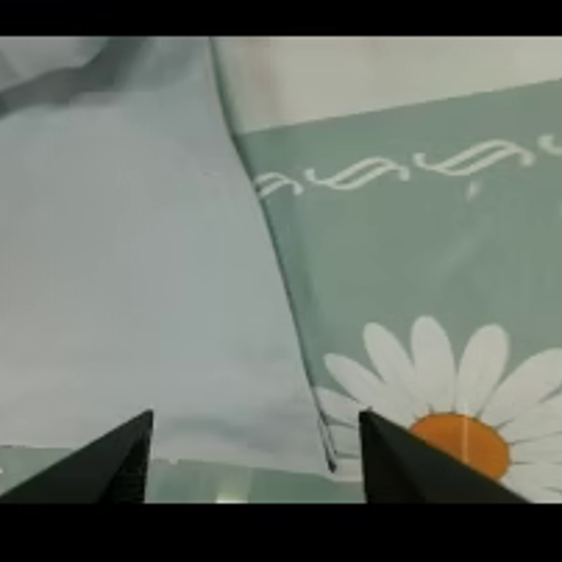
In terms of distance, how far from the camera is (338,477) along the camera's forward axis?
29.7 cm

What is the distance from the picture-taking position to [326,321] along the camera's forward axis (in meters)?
0.255

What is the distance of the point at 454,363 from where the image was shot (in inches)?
9.72

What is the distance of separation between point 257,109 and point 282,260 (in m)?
0.058

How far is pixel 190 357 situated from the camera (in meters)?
0.286

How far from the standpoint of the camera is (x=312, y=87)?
21.2 centimetres

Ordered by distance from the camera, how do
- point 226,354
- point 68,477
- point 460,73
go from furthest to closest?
point 226,354
point 460,73
point 68,477

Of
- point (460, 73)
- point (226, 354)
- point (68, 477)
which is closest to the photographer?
point (68, 477)

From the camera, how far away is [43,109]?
244mm

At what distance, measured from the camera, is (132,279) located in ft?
0.896

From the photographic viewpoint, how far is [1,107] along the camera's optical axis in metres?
0.248

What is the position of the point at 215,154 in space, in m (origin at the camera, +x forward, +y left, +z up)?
(0.233, 0.024, 0.046)

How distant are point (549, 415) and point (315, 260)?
10.7cm

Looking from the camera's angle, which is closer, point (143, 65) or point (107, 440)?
point (107, 440)

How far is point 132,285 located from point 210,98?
9.2 cm

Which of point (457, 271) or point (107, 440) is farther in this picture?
point (457, 271)

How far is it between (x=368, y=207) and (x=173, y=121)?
0.251 ft

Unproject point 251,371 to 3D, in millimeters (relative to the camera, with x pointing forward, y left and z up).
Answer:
(279, 13, -40)

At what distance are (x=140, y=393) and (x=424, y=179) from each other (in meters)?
0.172

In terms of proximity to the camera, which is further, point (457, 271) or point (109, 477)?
point (457, 271)

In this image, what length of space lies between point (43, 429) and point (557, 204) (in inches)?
11.03

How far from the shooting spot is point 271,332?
266 mm

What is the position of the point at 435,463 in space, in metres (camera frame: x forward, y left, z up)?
(0.152, -0.037, -0.043)
